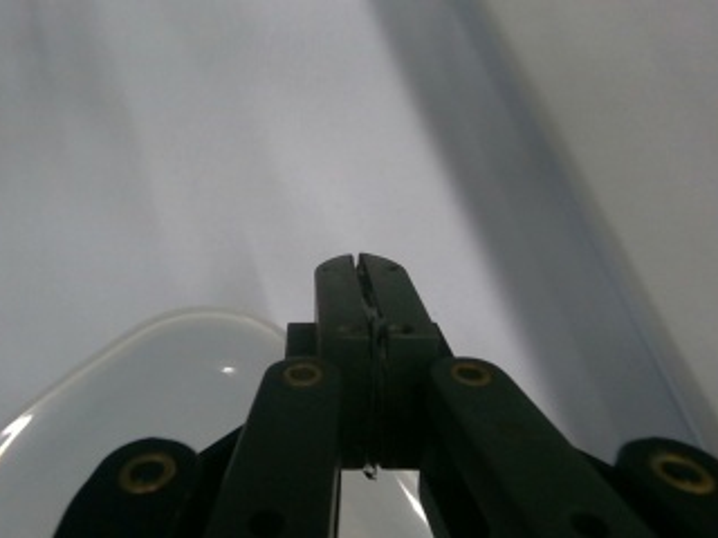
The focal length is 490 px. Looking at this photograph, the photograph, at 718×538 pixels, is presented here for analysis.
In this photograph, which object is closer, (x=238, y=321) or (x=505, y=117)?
(x=238, y=321)

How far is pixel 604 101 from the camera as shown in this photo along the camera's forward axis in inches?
8.46

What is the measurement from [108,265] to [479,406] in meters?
0.154

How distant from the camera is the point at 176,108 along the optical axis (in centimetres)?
19.8

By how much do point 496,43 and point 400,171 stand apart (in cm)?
7.7

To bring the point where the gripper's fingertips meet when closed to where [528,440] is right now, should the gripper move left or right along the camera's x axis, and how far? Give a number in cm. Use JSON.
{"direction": "right", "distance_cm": 2.1}

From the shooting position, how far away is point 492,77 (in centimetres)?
22.7

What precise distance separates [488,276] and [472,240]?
0.62 inches

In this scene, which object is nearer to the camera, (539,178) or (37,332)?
(37,332)

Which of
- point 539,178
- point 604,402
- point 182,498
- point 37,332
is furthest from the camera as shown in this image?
point 539,178

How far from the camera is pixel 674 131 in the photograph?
0.215m

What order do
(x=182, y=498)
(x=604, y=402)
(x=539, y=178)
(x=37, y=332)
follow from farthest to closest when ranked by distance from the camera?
(x=539, y=178) > (x=604, y=402) > (x=37, y=332) > (x=182, y=498)

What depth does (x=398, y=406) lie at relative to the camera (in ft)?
0.257

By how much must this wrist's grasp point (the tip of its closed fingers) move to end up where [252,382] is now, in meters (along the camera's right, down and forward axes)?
(-0.036, 0.033, 0.056)

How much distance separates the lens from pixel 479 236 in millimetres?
200

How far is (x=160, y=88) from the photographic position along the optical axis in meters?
0.199

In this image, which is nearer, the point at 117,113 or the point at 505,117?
the point at 117,113

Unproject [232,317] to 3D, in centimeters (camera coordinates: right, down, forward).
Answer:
(-4.6, 1.8, 17.5)

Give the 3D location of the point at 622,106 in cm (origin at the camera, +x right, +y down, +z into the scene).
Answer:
(11.1, -6.9, 21.5)

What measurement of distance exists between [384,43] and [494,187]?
0.084 m

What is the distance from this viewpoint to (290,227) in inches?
7.44

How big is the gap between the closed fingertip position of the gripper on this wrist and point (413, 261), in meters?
0.083

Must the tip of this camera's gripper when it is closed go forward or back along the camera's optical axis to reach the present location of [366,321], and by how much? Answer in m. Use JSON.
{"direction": "back", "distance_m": 0.028}

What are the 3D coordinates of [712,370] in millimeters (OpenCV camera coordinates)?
(123, 36, 182)

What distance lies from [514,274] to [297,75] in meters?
0.125

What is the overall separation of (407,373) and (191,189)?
0.140 metres

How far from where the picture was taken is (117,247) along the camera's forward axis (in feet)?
0.577
